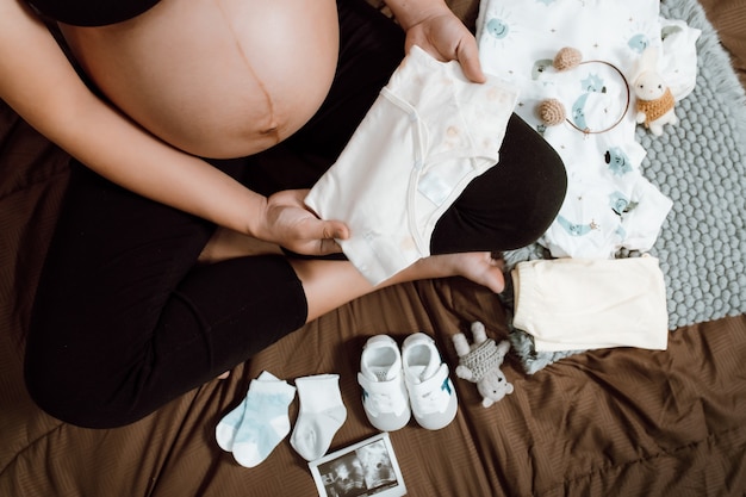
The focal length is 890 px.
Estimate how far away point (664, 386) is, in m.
1.052
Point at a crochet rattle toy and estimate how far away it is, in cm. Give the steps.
Location: (557, 106)
Opposite edges: (571, 125), (578, 50)
Span in pixels = √((578 - 571)² + (125 - 50)²) = 75 px
Actual span ≈ 8.8 cm
Depth = focal length × actual span / span in pixels = 890 × 8.8 / 75 = 104.4 cm
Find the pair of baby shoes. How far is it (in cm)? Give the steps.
Location: (405, 384)
Opposite edges: (365, 346), (448, 423)
Span in pixels = √((448 - 365)² + (423 - 346)²) = 113 px
Actual span ≈ 13.3 cm
Depth = focal length × actual span / span in pixels = 890 × 13.3 / 113 = 104.8 cm
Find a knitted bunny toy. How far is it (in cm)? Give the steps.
Location: (653, 95)
Opposite edges: (645, 49), (659, 135)
Span in pixels = √((659 - 645)² + (135 - 49)²) = 87 px
Actual span ≈ 10.3 cm
Depth = focal length × actual span / span in pixels = 890 × 10.3 / 87 = 105.4 cm
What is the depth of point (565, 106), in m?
1.069
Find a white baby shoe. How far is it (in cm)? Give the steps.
Location: (384, 384)
Opposite edges: (377, 335), (390, 430)
Span in pixels = √((390 - 377)² + (430 - 335)²) = 96 px
Actual span ≈ 11.3 cm
Depth = focal length × actual span / span in pixels = 890 × 11.3 / 96 = 104.8 cm
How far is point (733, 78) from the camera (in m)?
1.104
